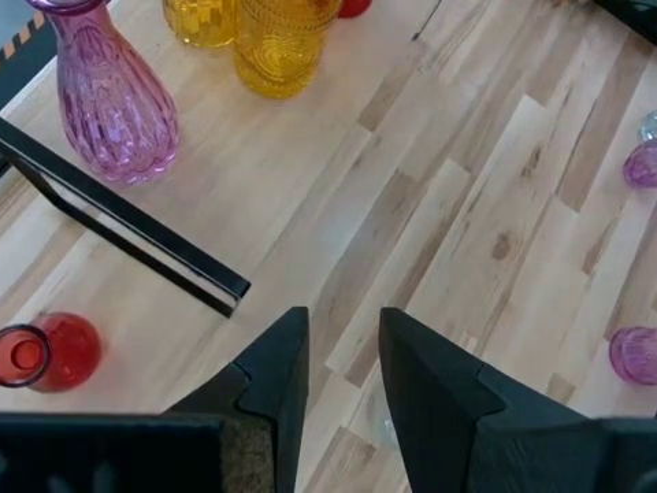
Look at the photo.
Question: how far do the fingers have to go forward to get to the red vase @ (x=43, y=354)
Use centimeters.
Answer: The red vase @ (x=43, y=354): 17.0 centimeters.

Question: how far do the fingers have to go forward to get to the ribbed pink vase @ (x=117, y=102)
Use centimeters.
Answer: The ribbed pink vase @ (x=117, y=102): 15.0 centimeters.

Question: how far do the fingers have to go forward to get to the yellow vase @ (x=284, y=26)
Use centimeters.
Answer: The yellow vase @ (x=284, y=26): 18.9 centimeters.

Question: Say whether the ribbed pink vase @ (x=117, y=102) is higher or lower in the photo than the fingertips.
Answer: In the photo, the ribbed pink vase @ (x=117, y=102) appears higher than the fingertips.

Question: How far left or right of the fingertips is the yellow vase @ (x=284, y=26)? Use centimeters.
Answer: Maybe 2.6 centimeters left.

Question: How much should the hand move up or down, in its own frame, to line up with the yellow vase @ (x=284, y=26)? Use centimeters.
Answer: It's 9.0 centimeters up.

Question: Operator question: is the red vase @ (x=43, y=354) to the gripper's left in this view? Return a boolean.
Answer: true

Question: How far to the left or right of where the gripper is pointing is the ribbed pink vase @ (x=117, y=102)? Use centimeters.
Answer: Around 11.3 centimeters left.

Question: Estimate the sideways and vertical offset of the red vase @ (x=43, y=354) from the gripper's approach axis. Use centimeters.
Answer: Move the gripper 19.9 centimeters left and 12.0 centimeters down.

